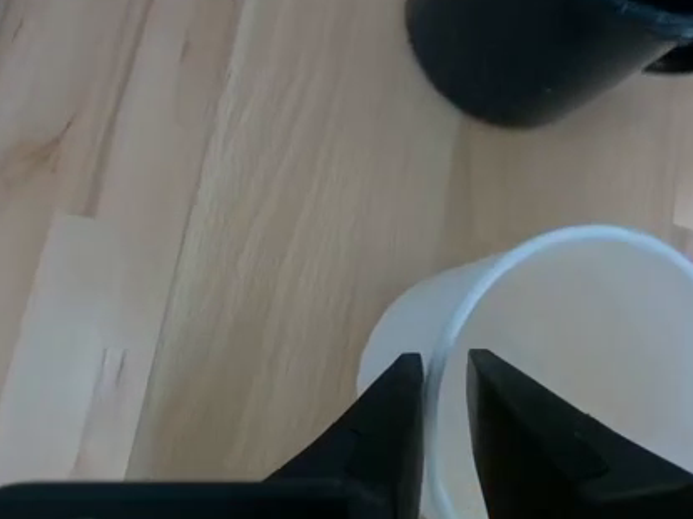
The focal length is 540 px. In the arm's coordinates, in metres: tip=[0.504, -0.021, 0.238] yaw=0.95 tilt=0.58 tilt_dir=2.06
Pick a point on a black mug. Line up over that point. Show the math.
Black mug: pixel (526, 40)
Where the gripper would land: (356, 374)
Gap right in the picture ≈ 0.038 m
Gap up in the picture ≈ 0.097 m
Picture right, in the arm's axes = (cos(yaw), sin(yaw)) = (cos(0.95), sin(0.95)) = (0.582, 0.813)
Picture up, in the arm's axes = (-sin(yaw), cos(yaw)) = (-0.813, 0.582)
Move = gap right × picture right + gap up × picture up = 0.038 × (0.582, 0.813) + 0.097 × (-0.813, 0.582) = (-0.057, 0.087) m
New position = tip + move = (0.504, -0.021) + (-0.057, 0.087) = (0.447, 0.066) m
Length of the move = √((-0.057)² + 0.087²) = 0.104 m
Lined up to begin with (within 0.02 m)? 0.104 ≥ 0.02, so no
